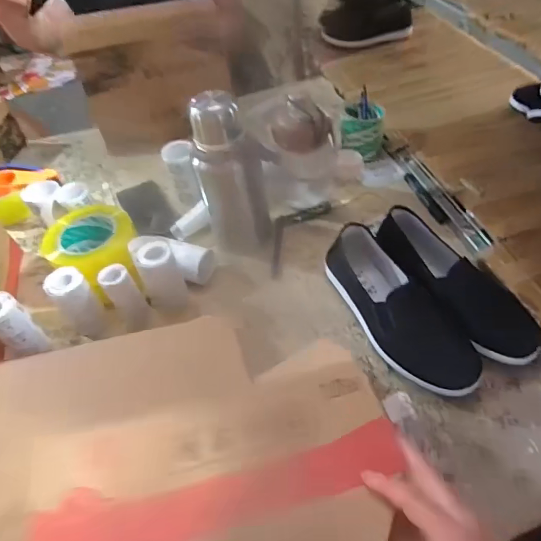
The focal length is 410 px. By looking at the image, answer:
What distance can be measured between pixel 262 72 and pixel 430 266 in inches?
81.45

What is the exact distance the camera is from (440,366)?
1.629 ft

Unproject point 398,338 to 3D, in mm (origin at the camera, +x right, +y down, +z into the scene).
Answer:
(164, 87, 513)

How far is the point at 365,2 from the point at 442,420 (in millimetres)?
1287

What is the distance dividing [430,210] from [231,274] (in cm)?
36.9

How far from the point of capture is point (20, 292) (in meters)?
0.683

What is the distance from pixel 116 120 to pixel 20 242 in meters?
0.332

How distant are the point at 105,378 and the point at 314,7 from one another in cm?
156.9

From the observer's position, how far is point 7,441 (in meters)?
0.427

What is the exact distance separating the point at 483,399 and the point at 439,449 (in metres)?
0.089

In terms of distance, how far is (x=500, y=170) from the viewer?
2.318 ft

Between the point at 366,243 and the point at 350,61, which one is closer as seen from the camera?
the point at 366,243

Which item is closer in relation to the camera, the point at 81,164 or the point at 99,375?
the point at 99,375

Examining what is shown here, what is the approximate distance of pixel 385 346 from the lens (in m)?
0.523

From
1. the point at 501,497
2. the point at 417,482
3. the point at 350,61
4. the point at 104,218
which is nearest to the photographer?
the point at 417,482

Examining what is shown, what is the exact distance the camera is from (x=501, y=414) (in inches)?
19.49

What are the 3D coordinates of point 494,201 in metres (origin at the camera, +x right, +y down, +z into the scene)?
(0.382, -0.118, 0.676)

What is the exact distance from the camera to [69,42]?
0.873m

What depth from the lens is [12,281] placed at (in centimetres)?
68.6

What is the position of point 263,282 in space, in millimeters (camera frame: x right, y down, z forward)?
(-10, 19, 638)

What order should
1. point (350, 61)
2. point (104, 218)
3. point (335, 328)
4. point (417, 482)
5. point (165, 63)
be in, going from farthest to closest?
point (350, 61) → point (165, 63) → point (104, 218) → point (335, 328) → point (417, 482)

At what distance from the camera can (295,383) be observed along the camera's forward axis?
0.444 meters

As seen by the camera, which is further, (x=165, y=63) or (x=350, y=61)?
(x=350, y=61)
